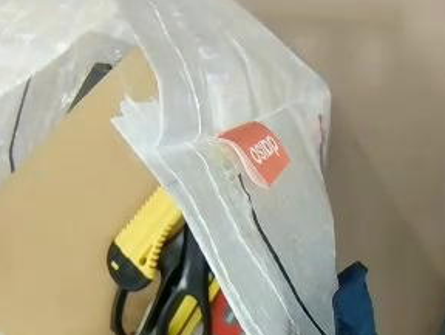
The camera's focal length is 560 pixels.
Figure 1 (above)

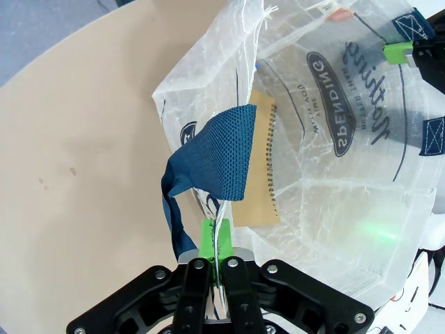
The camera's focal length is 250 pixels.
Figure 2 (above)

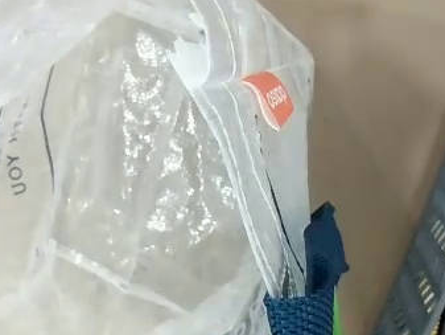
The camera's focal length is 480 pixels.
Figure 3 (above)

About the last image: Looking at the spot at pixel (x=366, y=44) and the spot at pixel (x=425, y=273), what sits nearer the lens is the spot at pixel (x=425, y=273).
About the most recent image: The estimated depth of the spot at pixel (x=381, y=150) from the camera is 36.1 centimeters.
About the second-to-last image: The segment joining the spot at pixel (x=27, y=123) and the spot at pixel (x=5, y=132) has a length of 4.4 centimeters.
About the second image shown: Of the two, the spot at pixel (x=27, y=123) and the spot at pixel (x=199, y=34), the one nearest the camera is the spot at pixel (x=27, y=123).
